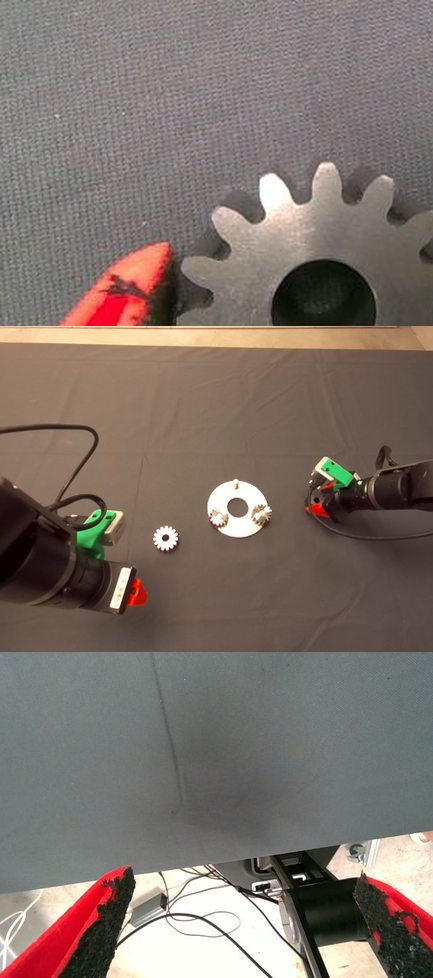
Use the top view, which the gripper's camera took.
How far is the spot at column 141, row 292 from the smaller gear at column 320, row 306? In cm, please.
about 3.8 centimetres

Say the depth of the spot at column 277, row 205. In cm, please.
about 8.4 centimetres

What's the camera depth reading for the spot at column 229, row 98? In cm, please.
about 10.7 centimetres

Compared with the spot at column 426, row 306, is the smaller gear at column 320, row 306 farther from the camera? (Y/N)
Y

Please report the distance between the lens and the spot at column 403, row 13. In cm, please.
about 10.2 centimetres

